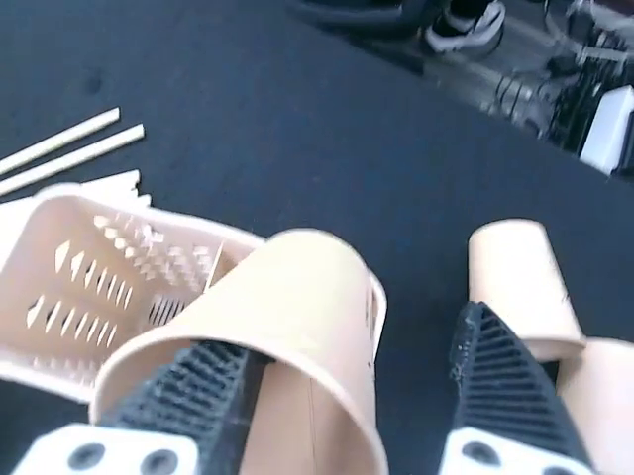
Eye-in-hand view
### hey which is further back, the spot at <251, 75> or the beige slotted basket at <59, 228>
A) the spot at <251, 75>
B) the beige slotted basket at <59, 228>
A) the spot at <251, 75>

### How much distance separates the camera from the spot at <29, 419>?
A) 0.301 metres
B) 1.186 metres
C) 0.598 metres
A) 0.301 metres

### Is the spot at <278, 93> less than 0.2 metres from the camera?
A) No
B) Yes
A) No

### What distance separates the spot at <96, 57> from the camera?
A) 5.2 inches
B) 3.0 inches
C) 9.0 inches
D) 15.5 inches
D) 15.5 inches

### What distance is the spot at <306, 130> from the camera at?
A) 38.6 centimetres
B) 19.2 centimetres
A) 38.6 centimetres

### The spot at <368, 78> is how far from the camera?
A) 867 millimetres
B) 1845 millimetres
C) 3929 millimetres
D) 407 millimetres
D) 407 millimetres

